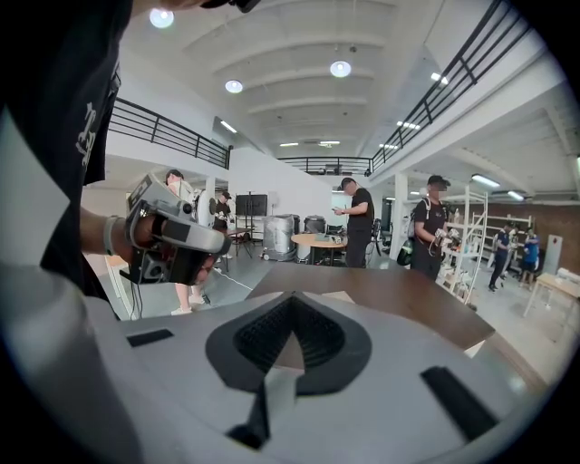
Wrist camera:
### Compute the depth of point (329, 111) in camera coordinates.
191.8 inches

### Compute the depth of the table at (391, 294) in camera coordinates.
24.3 inches

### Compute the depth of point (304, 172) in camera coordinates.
166.9 inches

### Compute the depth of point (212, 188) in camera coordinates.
173.0 inches

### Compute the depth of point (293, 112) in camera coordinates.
207.3 inches

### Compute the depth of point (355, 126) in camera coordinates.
217.1 inches

